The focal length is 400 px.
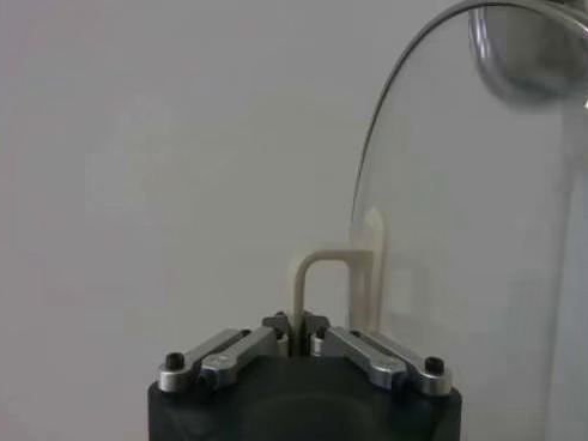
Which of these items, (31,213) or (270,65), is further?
(31,213)

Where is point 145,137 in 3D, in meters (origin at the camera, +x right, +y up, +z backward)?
(-0.214, 0.120, -0.559)

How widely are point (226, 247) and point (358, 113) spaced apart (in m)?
0.266

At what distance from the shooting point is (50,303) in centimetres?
60.9

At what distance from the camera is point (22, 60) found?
1.806 ft

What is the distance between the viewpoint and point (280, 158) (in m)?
0.556

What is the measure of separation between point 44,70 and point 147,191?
0.225 meters

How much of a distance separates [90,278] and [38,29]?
14.49 inches

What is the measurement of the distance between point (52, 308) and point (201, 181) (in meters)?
0.323

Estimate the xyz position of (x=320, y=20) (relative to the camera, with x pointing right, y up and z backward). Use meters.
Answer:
(0.034, 0.264, -0.523)

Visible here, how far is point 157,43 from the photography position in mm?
532

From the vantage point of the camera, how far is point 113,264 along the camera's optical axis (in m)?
0.595

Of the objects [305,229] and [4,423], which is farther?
[4,423]

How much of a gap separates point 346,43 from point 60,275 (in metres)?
0.547

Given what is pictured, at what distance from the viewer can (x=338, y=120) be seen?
0.543 metres

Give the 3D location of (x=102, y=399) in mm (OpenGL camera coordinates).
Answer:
(-312, -291, -623)

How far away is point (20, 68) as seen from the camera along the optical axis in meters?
0.552

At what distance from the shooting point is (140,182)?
57.3 centimetres

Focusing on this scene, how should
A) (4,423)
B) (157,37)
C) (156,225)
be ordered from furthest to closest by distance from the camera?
1. (4,423)
2. (156,225)
3. (157,37)

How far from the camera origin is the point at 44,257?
1.960ft

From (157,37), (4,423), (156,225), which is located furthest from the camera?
(4,423)

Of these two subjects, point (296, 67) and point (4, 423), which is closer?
point (296, 67)

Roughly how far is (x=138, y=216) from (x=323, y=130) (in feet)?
0.988
